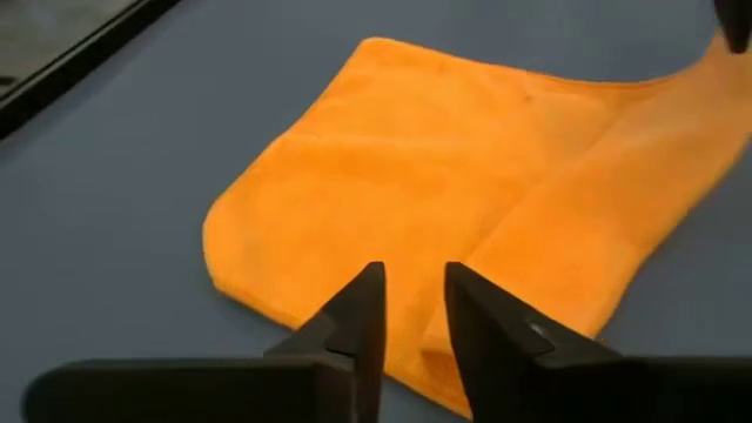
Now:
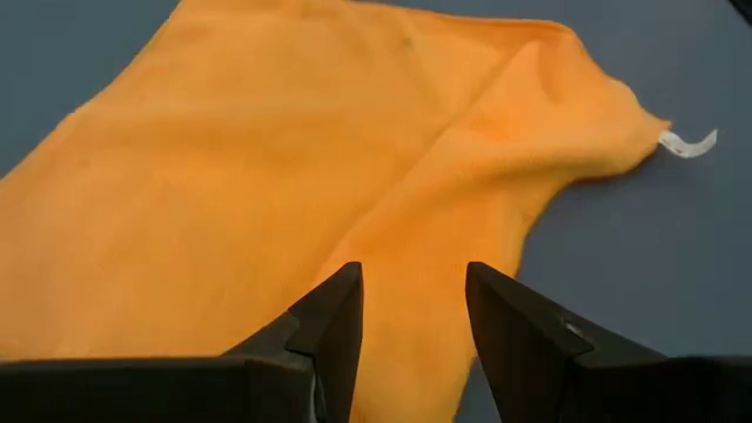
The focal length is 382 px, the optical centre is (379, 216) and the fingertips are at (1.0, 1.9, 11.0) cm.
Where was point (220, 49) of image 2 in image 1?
[378, 101]
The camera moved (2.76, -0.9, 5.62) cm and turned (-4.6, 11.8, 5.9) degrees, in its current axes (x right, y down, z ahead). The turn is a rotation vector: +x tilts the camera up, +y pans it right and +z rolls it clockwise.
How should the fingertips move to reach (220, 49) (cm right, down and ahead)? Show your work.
In image 1: (378, 101)
Lens distortion: small
With the camera's turn undone = (378, 101) rotated by (4.6, -11.8, -5.9) degrees = (283, 68)
Parallax in x = 283 - 220 = 63 px
Pixels from centre = 283 - 379 = -96 px
Depth = (focal length × move right - pixels from centre × move ahead) / parallax = (382 × 2.76 - (-96) × 5.62) / 63 = (1054.32 - (-539.52)) / 63 = 1593.84 / 63 = 25.3 cm
Right of the camera = (x - centre x) × depth / focal length = (220 - 379) × 25.3 / 382 = -10.5 cm
Down from the camera = (y - centre y) × depth / focal length = (49 - 216) × 25.3 / 382 = -11.1 cm
From the fingertips = (right, down, depth) - fingertips = (-10.5, -11.1, 25.3) - (1.0, 1.9, 11.0) = (-11.5, -13.0, 14.3) cm
Is that point where the fingertips would close? no
